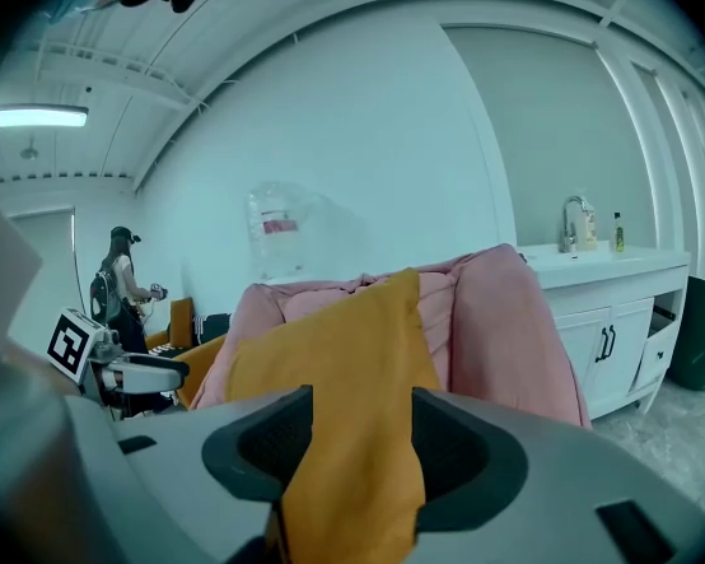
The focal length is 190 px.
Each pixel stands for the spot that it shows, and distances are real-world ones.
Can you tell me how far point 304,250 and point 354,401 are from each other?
2.878 feet

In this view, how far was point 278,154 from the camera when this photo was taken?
1.110 metres

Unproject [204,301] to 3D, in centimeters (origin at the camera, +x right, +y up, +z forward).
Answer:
(-149.7, -17.4, 165.5)

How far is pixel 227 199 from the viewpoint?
1.327 metres

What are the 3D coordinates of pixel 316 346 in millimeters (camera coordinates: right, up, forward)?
(-46, -81, 230)

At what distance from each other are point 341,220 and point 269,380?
93.1 centimetres

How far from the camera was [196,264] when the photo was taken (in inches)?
63.36

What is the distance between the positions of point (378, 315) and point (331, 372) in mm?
86

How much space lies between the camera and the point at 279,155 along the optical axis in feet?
3.635

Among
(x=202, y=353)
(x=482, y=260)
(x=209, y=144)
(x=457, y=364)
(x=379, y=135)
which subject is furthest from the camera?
(x=209, y=144)

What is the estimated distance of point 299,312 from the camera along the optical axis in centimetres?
42.0

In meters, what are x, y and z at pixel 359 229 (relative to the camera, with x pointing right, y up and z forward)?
(0.037, 0.279, 1.009)

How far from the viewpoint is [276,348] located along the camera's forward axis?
0.851 ft

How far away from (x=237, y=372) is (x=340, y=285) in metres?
0.278

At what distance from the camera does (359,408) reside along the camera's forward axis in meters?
0.167

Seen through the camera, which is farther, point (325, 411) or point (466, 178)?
point (466, 178)

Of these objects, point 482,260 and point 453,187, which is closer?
point 482,260

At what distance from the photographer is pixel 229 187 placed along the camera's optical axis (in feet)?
4.267

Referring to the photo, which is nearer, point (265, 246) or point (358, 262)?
point (265, 246)

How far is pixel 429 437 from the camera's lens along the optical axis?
0.079 m

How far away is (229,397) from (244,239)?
51.62 inches

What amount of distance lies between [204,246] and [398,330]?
1.979 m

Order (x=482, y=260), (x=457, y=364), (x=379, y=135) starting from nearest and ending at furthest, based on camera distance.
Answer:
1. (x=457, y=364)
2. (x=482, y=260)
3. (x=379, y=135)
